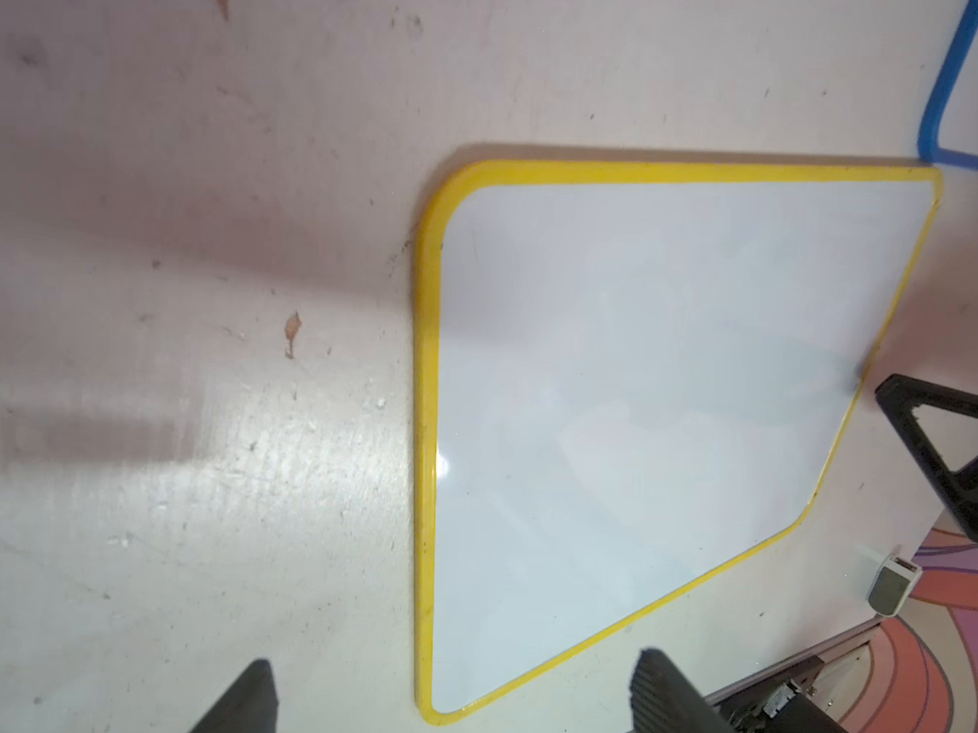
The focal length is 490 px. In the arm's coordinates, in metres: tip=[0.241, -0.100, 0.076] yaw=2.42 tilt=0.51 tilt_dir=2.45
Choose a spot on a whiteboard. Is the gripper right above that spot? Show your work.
Whiteboard: pixel (655, 311)
Going straight down, the gripper lands at: (329, 504)
Gap right in the picture ≈ 0.129 m
Gap up in the picture ≈ 0.039 m
Picture right, in the arm's axes = (cos(yaw), sin(yaw)) = (cos(2.42), sin(2.42)) = (-0.751, 0.661)
Picture up, in the arm's axes = (-sin(yaw), cos(yaw)) = (-0.661, -0.751)
Move = gap right × picture right + gap up × picture up = 0.129 × (-0.751, 0.661) + 0.039 × (-0.661, -0.751) = (-0.123, 0.056) m
Goal = tip + move = (0.241, -0.100) + (-0.123, 0.056) = (0.118, -0.044) m
Distance to move = √((-0.123)² + 0.056²) = 0.135 m
Lined up (within 0.02 m)? 0.135 ≥ 0.02, so no
